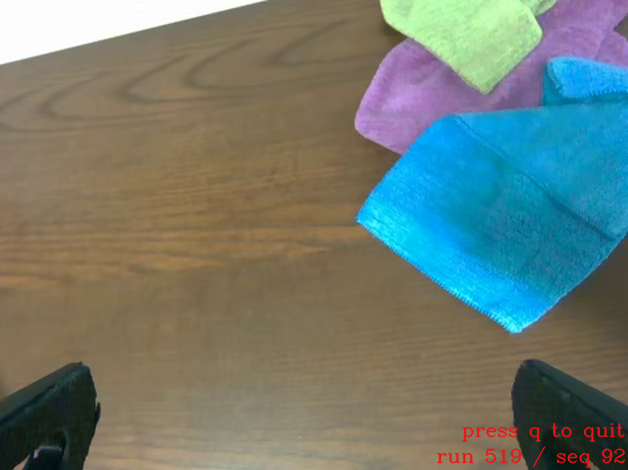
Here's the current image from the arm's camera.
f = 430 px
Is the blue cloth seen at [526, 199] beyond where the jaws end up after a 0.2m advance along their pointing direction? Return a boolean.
True
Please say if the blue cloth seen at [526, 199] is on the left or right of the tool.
Pretty sure it's right.
